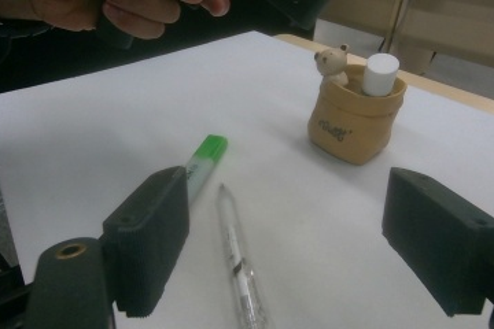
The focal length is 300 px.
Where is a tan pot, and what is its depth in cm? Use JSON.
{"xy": [353, 117], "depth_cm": 27.3}
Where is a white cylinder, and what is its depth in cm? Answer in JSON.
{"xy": [382, 69], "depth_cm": 23.8}
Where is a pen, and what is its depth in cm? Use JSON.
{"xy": [202, 163], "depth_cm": 28.5}
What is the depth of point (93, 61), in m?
0.623
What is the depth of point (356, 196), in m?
0.270
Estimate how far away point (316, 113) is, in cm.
30.7
